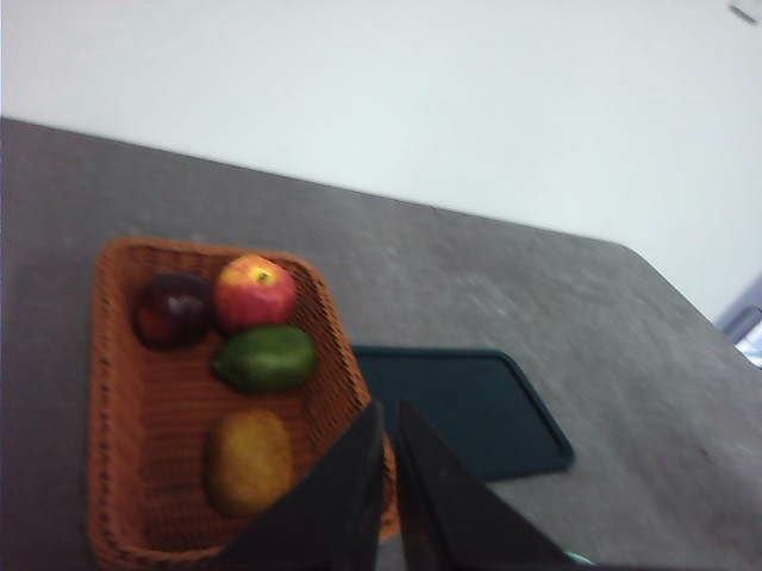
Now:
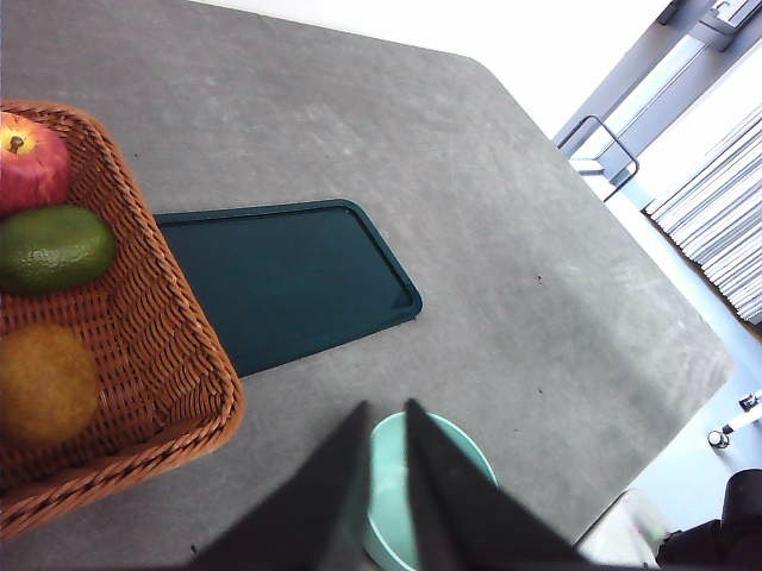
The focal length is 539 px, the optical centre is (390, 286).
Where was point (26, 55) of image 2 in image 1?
[265, 226]
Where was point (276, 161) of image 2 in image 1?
[440, 314]
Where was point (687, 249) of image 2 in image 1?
out of view
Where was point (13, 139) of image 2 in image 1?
[261, 274]
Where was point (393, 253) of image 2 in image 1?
[544, 406]
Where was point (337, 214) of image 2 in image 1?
[492, 363]
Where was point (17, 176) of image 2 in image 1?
[259, 300]
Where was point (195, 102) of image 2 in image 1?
[379, 266]
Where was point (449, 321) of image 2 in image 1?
[604, 481]
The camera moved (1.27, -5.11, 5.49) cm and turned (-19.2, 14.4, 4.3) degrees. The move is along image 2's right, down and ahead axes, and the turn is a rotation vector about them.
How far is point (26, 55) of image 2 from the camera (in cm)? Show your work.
Match in image 1: (265, 226)
Lens distortion: small
Corrected for the turn = (265, 226) rotated by (19.2, -14.4, -4.3) degrees = (73, 28)
Disparity in x = 73 − 26 = 47 px
Pixels from centre = 73 − 390 = -317 px
Depth = (focal length × move right − pixels from centre × move ahead) ÷ disparity = (539 × 1.27 − (-317) × 5.49) ÷ 47 = (684.53 − (-1740.33)) ÷ 47 = 2424.86 ÷ 47 = 51.6 cm
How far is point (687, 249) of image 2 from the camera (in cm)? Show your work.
Match in image 1: out of view, so can't triangulate
Depth ≈ 320.5 cm
